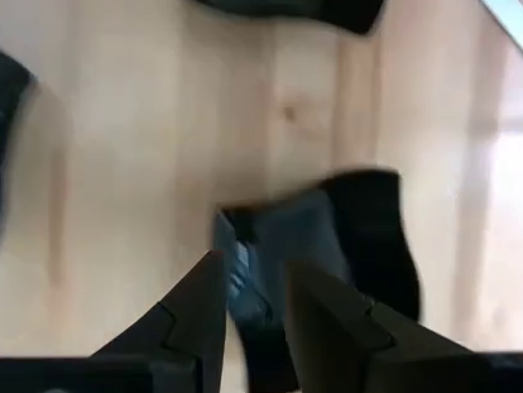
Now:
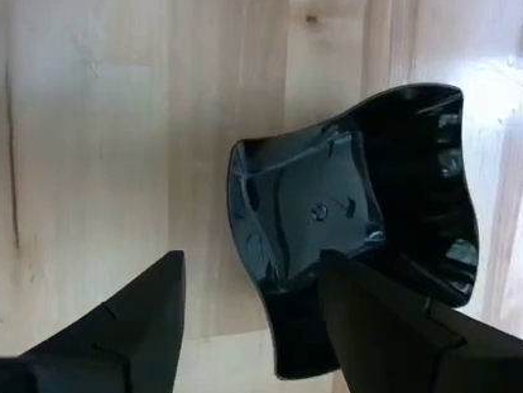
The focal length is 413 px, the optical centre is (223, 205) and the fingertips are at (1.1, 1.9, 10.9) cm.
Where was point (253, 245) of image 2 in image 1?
[238, 291]
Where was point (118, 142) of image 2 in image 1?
[137, 199]
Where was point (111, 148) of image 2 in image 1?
[133, 204]
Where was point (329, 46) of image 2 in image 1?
[303, 131]
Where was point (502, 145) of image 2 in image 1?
[458, 215]
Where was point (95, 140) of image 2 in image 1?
[120, 197]
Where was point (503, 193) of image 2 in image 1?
[463, 258]
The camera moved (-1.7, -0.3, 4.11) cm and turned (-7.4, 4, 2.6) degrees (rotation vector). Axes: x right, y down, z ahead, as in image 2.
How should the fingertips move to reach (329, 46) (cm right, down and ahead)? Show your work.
Same point in image 1: (303, 131)
Lens distortion: small
Without the rotation = (303, 131) rotated by (7.4, -4, -2.6) degrees = (271, 72)
Shift in x = 271 − 329 = -58 px
Pixels from centre = 271 − 223 = 48 px
Depth = (focal length × move right − pixels from centre × move ahead) / shift = (413 × (-1.7) − 48 × 4.11) / (-58) = (-702.1 − 197.28) / (-58) = -899.38 / (-58) = 15.5 cm
Right of the camera = (x − centre x) × depth / focal length = (329 − 223) × 15.5 / 413 = 4.0 cm
Down from the camera = (y − centre y) × depth / focal length = (46 − 205) × 15.5 / 413 = -6.0 cm
Offset = (right, down, depth) − fingertips = (4.0, -6.0, 15.5) − (1.1, 1.9, 10.9) = (2.9, -7.9, 4.6) cm
Is that point where the fingertips would close? no
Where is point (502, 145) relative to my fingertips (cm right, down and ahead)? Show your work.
Same point in image 1: (458, 215)
Lens distortion: small
Without the rotation = (458, 215) rotated by (7.4, -4, -2.6) degrees = (422, 152)
Shift in x = 422 − 502 = -80 px
Pixels from centre = 422 − 223 = 199 px
Depth = (focal length × move right − pixels from centre × move ahead) / shift = (413 × (-1.7) − 199 × 4.11) / (-80) = (-702.1 − 817.89) / (-80) = -1519.99 / (-80) = 19.0 cm
Right of the camera ≈ 13.0 cm
Down from the camera ≈ -2.8 cm
Offset = (right, down, depth) − fingertips = (13.0, -2.8, 19.0) − (1.1, 1.9, 10.9) = (11.9, -4.7, 8.1) cm
Is that point where the fingertips would close? no
